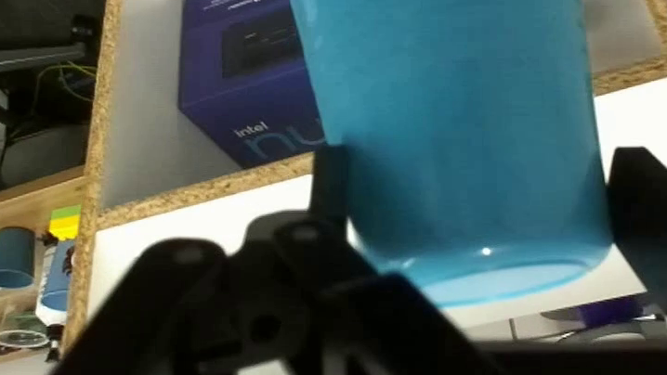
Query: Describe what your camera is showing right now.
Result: A blue cup is held up close between black gripper fingers, with a dark blue Intel box in a tray behind it and assorted items off to the left.
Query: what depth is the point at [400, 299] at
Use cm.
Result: approx. 9.4 cm
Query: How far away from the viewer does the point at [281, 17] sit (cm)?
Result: approx. 47.3 cm
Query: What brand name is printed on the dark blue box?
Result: The box has the name Intel printed on it.
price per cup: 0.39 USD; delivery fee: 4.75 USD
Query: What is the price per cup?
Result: The price per cup is 0.39 USD.
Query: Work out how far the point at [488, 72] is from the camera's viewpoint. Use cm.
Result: approx. 14.6 cm
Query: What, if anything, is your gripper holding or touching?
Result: My gripper appears to be holding a blue cup.
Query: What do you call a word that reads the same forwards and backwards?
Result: A palindrome
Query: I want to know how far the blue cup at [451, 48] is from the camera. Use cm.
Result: approx. 14.7 cm
